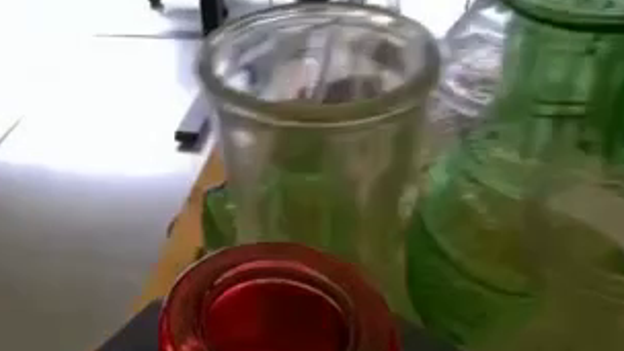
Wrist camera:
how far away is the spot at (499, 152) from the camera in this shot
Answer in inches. 7.6in
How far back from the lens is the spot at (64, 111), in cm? 230.2cm
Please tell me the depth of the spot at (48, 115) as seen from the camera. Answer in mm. 2279mm
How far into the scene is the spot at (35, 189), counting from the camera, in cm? 195.3cm
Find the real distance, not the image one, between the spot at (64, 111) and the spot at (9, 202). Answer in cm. 50.4cm
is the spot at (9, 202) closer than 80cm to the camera no
